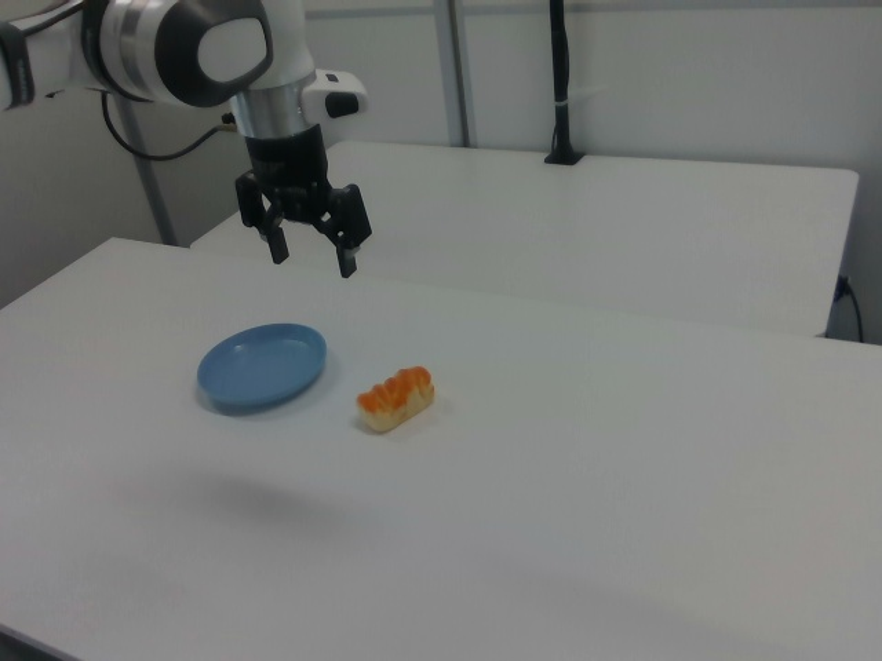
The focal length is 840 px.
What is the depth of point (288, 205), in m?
0.872
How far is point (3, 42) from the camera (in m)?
0.659
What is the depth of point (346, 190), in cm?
83.7
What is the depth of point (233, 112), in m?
0.793
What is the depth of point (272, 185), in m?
0.829
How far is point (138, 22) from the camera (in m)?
0.670
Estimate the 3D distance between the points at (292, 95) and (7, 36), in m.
0.235
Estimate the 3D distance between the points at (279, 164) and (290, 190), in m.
0.049
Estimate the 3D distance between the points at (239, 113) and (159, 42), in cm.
13.3
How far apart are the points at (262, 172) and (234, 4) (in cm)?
17.7
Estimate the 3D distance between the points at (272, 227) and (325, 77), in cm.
18.0
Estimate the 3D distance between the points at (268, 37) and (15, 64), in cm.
20.2
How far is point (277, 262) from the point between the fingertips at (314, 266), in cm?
4.4
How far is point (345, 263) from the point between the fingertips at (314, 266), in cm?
5.4
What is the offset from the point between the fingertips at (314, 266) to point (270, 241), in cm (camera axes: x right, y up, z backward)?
-4.8, 2.7, 0.6
